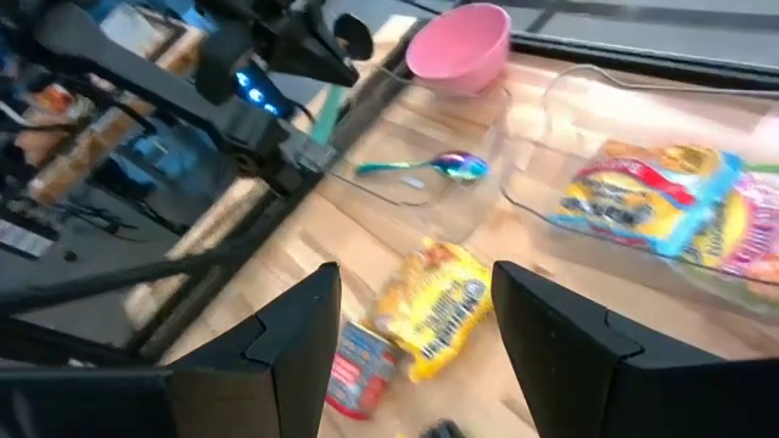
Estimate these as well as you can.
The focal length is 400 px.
What lateral and vertical jog brings the TCP onto the line toward the yellow snack bag at (433, 303) in meters? Digits only. Count right and down as positive.
Answer:
(+0.035, +0.162)
Distance from the jaw tips to the yellow snack bag at (433, 303) along the approach axis in meters? Digits only.
Answer:
0.243
